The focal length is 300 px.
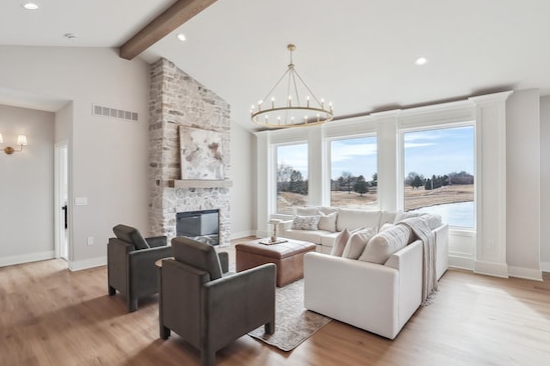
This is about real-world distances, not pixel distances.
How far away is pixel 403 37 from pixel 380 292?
3127 mm

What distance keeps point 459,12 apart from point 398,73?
125cm

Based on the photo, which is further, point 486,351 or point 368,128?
point 368,128

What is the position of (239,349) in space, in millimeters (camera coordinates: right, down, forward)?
(-303, 1423, 2524)

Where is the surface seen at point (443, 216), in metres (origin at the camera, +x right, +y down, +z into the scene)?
(2.86, 0.58, 5.27)

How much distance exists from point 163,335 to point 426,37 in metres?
4.45

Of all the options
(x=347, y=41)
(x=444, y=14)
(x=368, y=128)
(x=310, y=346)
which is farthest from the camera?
(x=368, y=128)

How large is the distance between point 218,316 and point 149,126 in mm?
4407

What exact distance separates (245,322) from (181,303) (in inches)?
21.8

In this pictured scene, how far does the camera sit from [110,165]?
5025mm

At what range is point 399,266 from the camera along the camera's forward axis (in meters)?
2.76

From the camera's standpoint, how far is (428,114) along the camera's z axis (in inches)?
210

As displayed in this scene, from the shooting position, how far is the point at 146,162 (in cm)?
558

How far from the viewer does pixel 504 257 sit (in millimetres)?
4633

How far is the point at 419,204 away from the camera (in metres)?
5.44

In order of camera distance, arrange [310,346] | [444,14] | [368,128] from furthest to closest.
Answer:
[368,128] > [444,14] > [310,346]

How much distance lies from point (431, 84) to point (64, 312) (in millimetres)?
5762

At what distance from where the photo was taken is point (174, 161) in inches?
218

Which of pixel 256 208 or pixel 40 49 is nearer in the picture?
pixel 40 49

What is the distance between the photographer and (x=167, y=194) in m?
5.39

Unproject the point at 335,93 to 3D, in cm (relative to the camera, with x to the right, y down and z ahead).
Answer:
(106, -159, 543)

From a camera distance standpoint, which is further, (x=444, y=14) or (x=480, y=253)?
(x=480, y=253)

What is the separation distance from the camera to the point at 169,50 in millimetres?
5106
